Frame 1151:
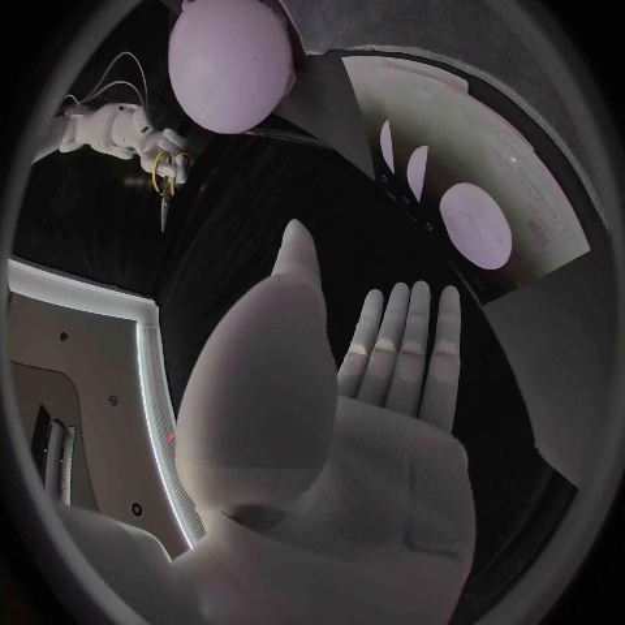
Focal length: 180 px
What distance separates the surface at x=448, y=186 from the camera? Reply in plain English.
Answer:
From where the picture was taken, the surface at x=448, y=186 is about 4.9 inches away.
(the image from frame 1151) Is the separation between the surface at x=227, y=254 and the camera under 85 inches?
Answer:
yes
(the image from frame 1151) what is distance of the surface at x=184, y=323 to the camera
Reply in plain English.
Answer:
The range from the camera to the surface at x=184, y=323 is 43.4 inches.
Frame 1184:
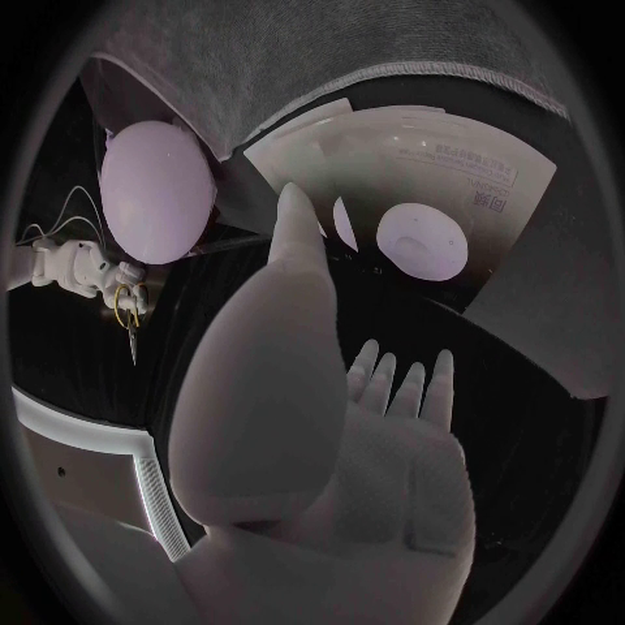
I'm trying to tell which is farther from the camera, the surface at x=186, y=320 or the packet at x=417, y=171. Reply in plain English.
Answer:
Given the surface at x=186, y=320 and the packet at x=417, y=171, the farther one from the lens is the surface at x=186, y=320.
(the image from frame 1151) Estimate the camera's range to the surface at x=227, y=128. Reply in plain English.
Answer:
The surface at x=227, y=128 is at a depth of 6.8 inches.
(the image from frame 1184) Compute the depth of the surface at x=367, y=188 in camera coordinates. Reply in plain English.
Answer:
Measured from the camera, the surface at x=367, y=188 is 5.0 inches away.
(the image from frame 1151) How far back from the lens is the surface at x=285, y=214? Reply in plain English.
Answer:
The camera's distance to the surface at x=285, y=214 comes out to 30.3 inches.
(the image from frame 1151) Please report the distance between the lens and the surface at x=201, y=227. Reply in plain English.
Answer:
The camera sees the surface at x=201, y=227 at a depth of 44.1 inches.
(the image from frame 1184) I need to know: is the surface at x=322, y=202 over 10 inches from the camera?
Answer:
no
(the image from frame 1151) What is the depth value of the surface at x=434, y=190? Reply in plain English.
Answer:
The camera is separated from the surface at x=434, y=190 by 5.8 inches.
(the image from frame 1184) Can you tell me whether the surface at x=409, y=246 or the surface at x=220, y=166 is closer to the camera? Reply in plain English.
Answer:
When the surface at x=409, y=246 and the surface at x=220, y=166 are compared by distance to the camera, the closer is the surface at x=409, y=246.
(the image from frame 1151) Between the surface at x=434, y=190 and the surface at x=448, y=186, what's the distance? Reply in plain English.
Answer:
From the surface at x=434, y=190 to the surface at x=448, y=186 it is 0.9 inches.
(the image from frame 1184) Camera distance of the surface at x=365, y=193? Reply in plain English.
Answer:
The surface at x=365, y=193 sits 5.2 inches from the camera.
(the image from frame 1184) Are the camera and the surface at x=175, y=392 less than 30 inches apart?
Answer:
no
